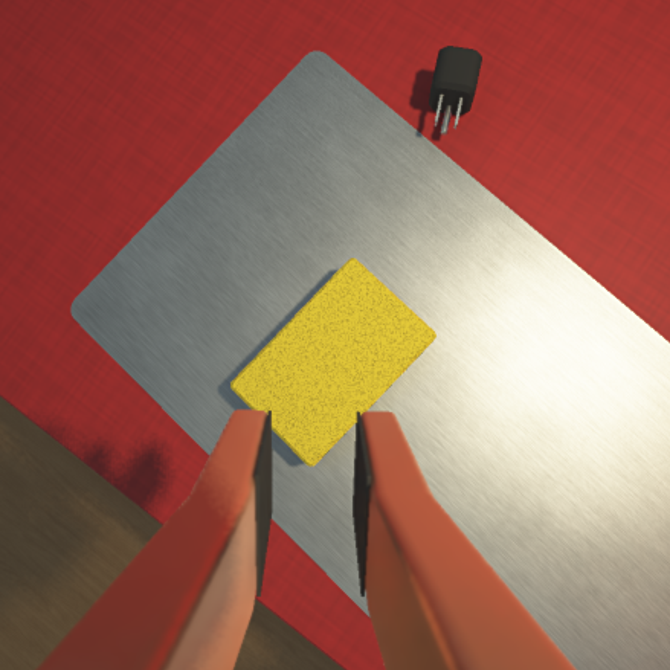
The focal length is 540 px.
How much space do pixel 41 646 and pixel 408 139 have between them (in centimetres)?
144.9

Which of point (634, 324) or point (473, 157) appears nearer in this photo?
point (634, 324)

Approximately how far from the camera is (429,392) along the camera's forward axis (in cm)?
35.3

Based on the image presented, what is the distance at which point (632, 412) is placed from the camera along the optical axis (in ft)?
1.113

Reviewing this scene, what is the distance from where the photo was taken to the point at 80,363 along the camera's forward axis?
0.378 metres

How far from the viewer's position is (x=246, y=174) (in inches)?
15.00

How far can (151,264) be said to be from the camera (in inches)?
14.97

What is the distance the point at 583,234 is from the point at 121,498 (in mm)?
1242

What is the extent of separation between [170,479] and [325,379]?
131mm

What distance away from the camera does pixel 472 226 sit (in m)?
0.362

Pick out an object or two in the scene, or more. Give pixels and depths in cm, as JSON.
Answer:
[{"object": "sponge", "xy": [333, 360], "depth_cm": 32.7}, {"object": "plug", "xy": [454, 83], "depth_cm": 33.9}]

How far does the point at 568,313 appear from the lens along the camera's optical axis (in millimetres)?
350

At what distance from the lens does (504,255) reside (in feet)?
1.174

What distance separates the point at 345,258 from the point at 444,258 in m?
0.066

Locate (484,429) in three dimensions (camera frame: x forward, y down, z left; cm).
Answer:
(34.7, 6.1, -9.6)

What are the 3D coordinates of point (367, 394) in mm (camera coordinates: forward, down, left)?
(323, 36, -19)
